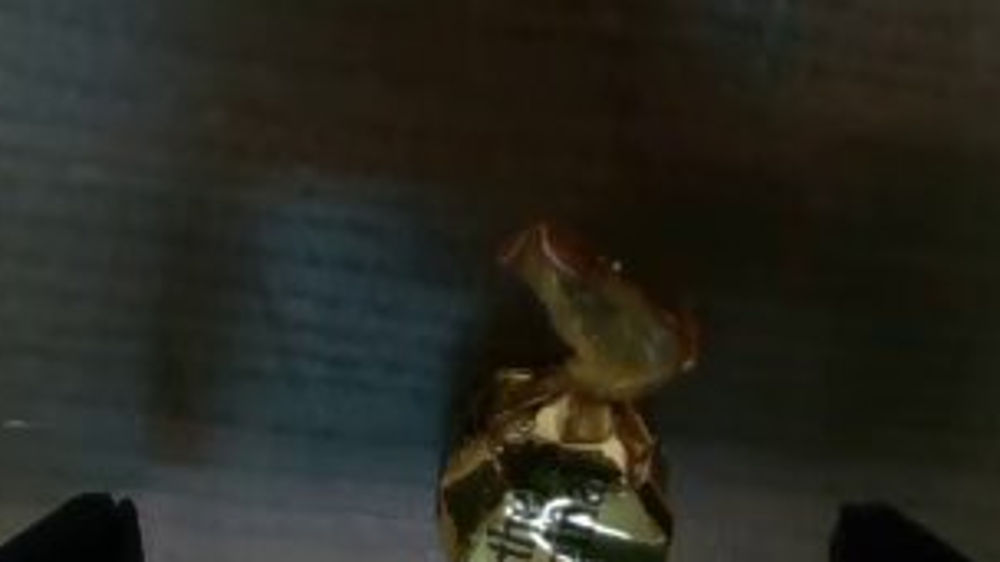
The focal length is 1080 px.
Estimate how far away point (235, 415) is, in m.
0.107
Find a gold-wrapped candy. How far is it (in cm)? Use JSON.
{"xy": [554, 511], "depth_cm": 9.3}
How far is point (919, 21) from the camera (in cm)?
9.2
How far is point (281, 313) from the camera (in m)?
0.102
